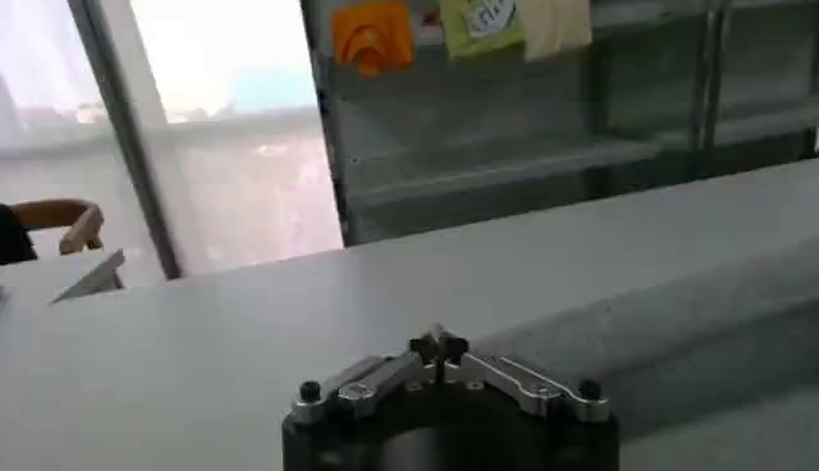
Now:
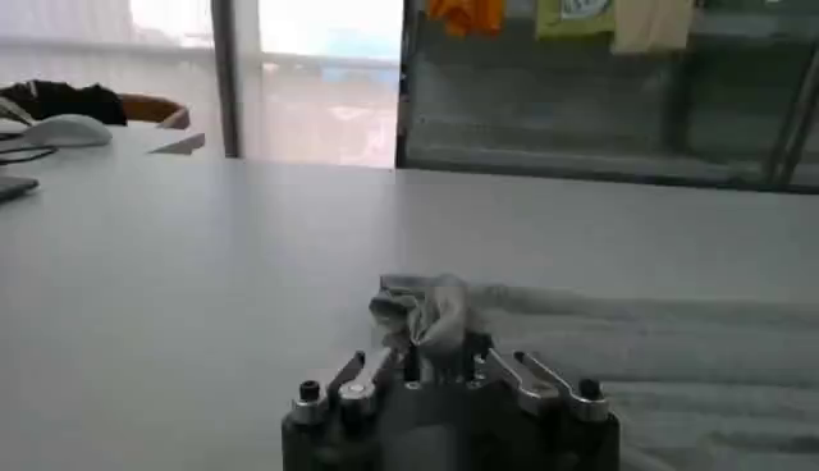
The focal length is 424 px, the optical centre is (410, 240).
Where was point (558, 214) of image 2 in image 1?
[541, 266]
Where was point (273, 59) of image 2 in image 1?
[183, 131]
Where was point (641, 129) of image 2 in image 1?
[567, 122]
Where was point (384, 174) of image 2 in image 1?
[336, 258]
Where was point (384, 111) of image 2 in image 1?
[313, 159]
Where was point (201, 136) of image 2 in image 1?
[118, 254]
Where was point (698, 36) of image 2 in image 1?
[598, 28]
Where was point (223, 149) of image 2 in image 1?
[150, 242]
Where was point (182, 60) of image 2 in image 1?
[83, 153]
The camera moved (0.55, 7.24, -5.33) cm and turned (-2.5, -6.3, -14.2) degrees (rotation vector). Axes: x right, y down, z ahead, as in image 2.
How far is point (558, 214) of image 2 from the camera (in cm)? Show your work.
Match in image 1: (541, 266)
Lens distortion: small
Corrected for the turn = (541, 266) rotated by (2.5, 6.3, 14.2) degrees = (584, 287)
Parallax in y = 287 − 214 = 73 px
Pixels from centre = 287 − 240 = 47 px
Depth = (focal length × move down − pixels from centre × move ahead) / parallax = (424 × 7.24 − 47 × (-5.33)) / 73 = (3069.76 − (-250.51)) / 73 = 3320.27 / 73 = 45.5 cm
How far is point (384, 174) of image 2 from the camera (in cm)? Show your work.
Match in image 1: (336, 258)
Lens distortion: small
Corrected for the turn = (336, 258) rotated by (2.5, 6.3, 14.2) degrees = (383, 227)
Parallax in y = 227 − 174 = 53 px
Pixels from centre = 227 − 240 = -13 px
Depth = (focal length × move down − pixels from centre × move ahead) / parallax = (424 × 7.24 − (-13) × (-5.33)) / 53 = (3069.76 − 69.29) / 53 = 3000.47 / 53 = 56.6 cm
